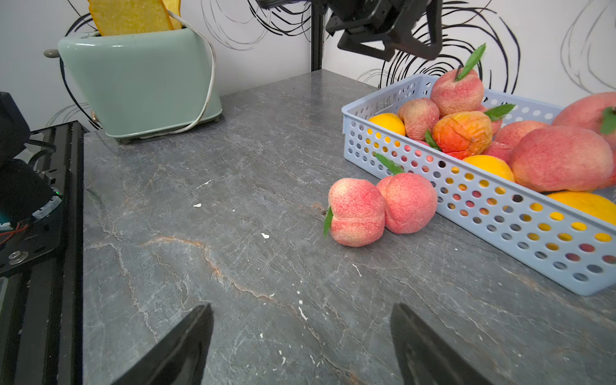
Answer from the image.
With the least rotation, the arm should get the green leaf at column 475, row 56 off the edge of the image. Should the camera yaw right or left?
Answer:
left
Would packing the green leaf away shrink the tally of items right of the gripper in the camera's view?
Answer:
yes
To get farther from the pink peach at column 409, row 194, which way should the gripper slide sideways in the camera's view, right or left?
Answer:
left
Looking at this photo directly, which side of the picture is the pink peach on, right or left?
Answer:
right
